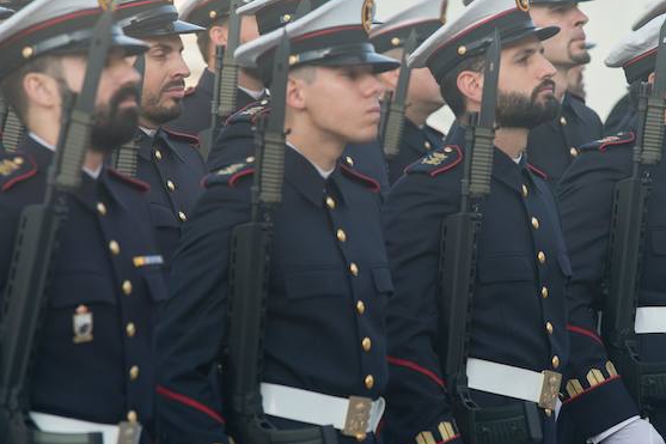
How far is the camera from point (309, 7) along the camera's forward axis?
10881 mm

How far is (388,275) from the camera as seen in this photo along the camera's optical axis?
876 centimetres

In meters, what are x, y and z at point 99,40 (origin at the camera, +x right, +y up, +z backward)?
(-0.47, 0.37, -7.40)

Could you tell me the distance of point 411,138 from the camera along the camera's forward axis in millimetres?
13279

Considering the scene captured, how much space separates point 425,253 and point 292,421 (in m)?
1.21

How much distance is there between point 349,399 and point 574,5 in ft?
14.6

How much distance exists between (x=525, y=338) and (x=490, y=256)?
0.23m

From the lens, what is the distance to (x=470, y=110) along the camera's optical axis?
397 inches

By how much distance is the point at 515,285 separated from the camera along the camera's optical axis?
9.52 meters

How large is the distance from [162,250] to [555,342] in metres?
1.19

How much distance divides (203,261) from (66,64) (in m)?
0.70

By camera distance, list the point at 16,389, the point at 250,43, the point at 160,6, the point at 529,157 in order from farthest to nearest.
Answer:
the point at 529,157
the point at 160,6
the point at 250,43
the point at 16,389

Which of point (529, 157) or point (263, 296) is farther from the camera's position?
point (529, 157)

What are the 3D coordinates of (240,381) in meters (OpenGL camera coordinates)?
(-0.20, -0.35, -8.09)

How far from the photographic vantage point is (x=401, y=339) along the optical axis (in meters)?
9.18

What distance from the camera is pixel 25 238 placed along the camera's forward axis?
7181 millimetres

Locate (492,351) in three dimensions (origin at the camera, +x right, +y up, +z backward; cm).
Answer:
(41, -34, -945)

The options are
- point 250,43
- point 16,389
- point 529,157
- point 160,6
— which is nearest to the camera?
point 16,389

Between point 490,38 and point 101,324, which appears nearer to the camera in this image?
point 101,324

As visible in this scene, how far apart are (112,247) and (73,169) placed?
1.22 ft

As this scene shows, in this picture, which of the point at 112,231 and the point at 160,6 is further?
the point at 160,6

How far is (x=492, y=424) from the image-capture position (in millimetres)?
9266

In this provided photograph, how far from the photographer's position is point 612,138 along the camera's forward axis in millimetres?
10620
